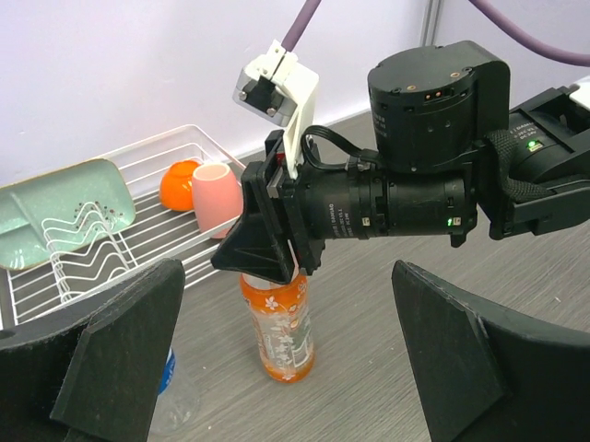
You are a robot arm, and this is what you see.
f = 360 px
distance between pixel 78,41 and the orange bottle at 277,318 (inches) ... 22
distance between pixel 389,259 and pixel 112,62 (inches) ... 22
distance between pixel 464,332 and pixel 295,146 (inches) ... 7
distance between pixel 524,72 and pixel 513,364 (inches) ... 37
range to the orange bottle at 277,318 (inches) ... 14
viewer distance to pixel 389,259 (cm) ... 57
